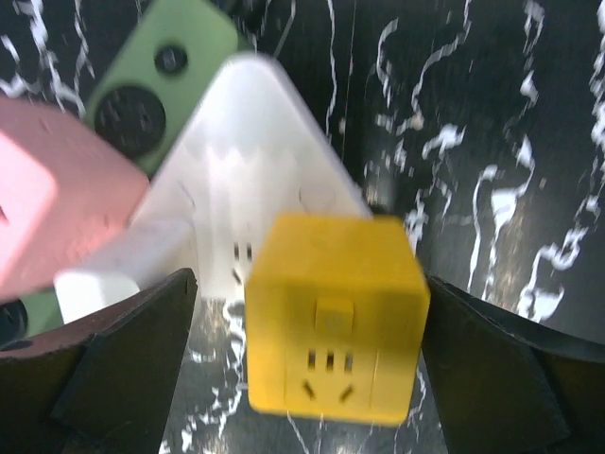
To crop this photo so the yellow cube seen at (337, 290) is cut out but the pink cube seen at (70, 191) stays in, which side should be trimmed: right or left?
Right.
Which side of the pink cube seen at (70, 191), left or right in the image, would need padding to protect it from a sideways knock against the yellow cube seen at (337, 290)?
Right.
